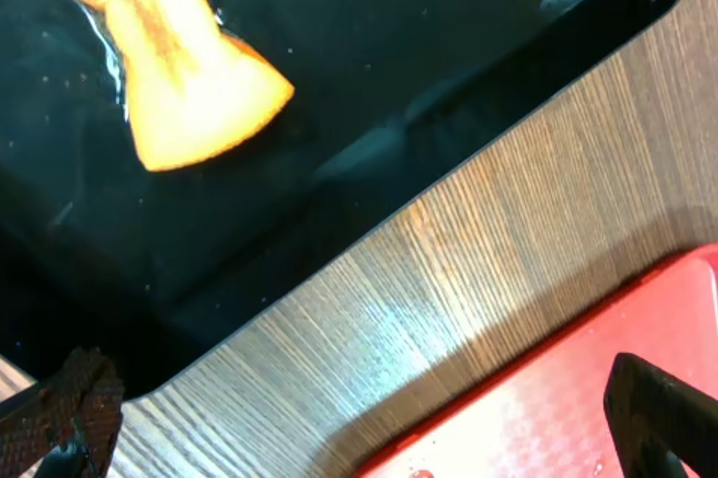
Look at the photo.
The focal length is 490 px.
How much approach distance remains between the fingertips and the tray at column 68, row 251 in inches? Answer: approximately 3.3 inches
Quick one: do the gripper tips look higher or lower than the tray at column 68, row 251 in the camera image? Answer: lower
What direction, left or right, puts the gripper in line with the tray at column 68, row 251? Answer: left
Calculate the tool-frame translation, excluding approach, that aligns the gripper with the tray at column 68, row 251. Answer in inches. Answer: left 4.3 inches / down 0.8 inches
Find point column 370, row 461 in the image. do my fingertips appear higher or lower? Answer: higher
